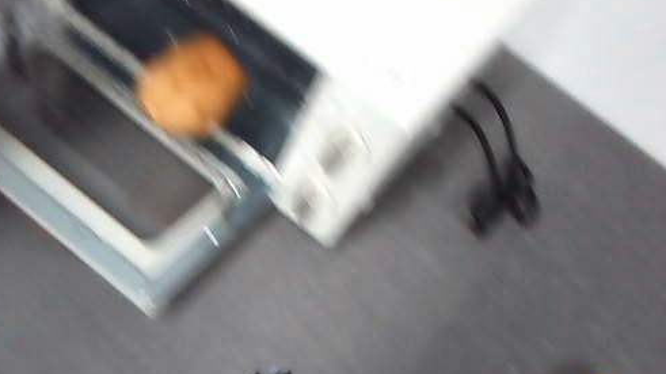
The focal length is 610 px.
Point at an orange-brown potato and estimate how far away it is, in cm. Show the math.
Location: (190, 83)
Edge pixels: (153, 118), (231, 54)
Apparent size = √((231 - 153)² + (118 - 54)²) = 101 px
True size ≈ 7.8 cm
Depth = focal length · true size / apparent size = 610 · 7.8 / 101 = 47.1 cm
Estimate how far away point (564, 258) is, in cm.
63.3
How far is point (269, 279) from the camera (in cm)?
54.8
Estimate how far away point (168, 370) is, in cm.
49.5
